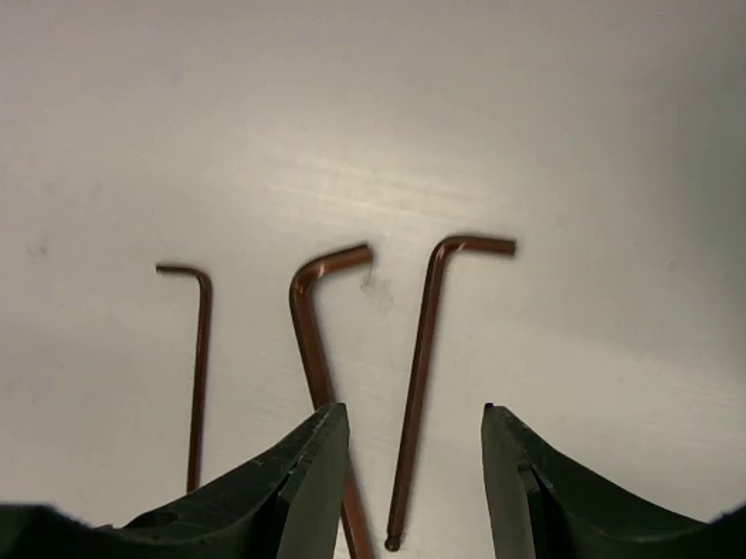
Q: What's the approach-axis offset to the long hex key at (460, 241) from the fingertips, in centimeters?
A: 13.1
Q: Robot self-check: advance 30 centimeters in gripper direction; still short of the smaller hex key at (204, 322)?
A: no
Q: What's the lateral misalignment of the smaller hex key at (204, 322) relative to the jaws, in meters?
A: left 0.110
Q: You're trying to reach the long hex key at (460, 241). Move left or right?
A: right
